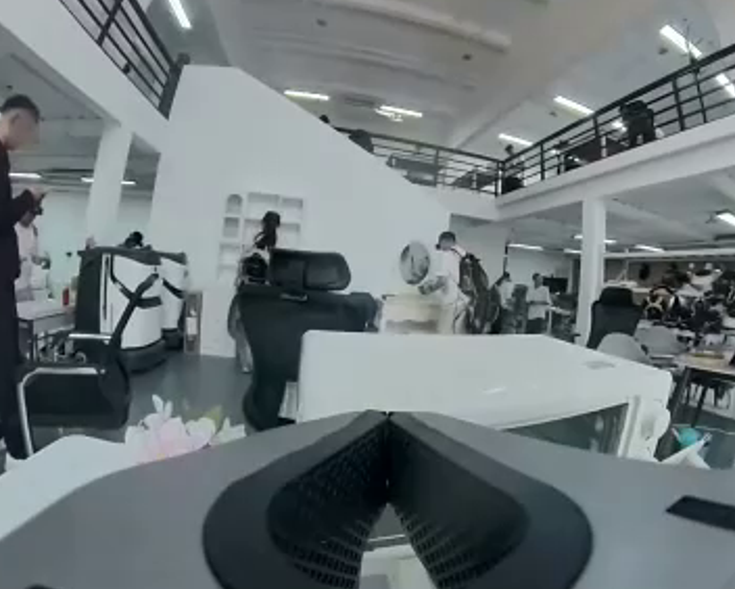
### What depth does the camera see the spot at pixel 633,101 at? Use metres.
Roughly 3.412 m.

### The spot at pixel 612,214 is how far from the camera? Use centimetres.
It's roughly 457.9 cm from the lens.

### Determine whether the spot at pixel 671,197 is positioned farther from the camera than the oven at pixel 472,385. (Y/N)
Y

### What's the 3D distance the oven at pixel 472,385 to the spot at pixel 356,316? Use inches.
Close to 36.3 in.

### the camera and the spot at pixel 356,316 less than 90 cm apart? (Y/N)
N

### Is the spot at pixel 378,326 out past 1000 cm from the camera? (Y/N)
N

